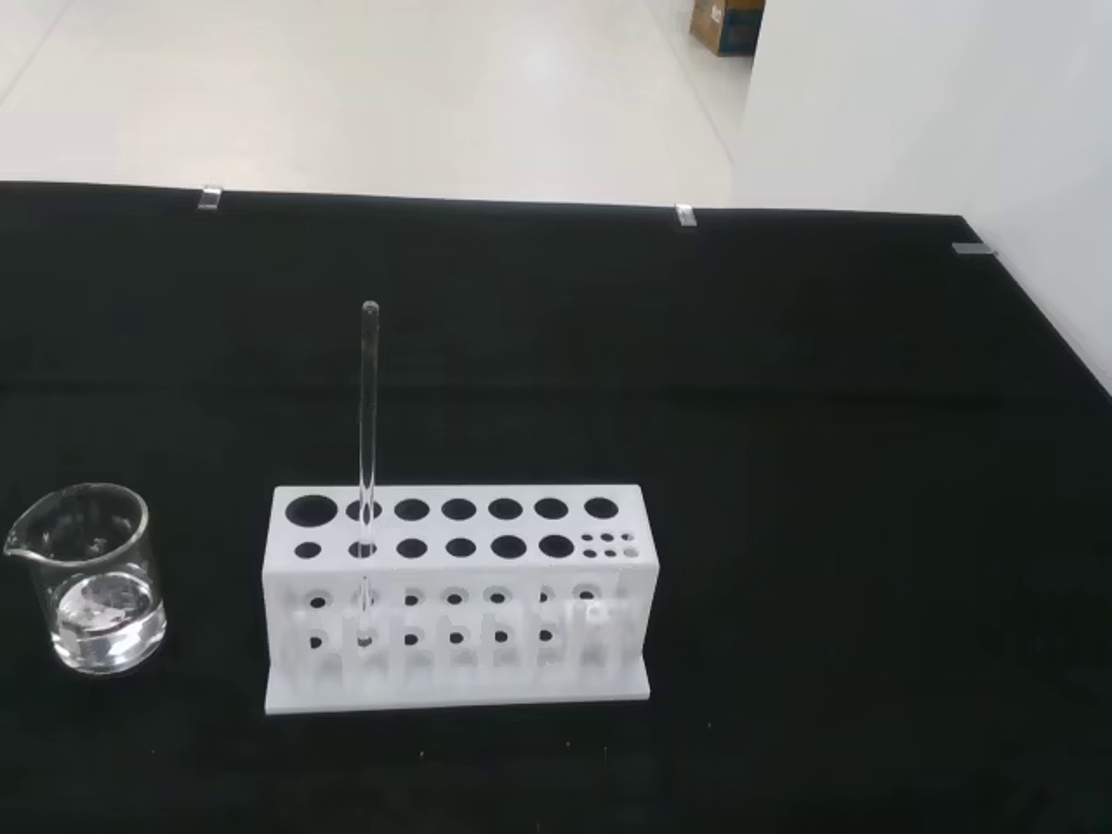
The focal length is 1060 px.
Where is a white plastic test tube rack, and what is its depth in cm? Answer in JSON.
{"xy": [496, 595], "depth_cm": 65.1}
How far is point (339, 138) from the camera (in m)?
2.695
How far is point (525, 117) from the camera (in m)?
2.910
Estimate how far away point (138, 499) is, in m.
0.616
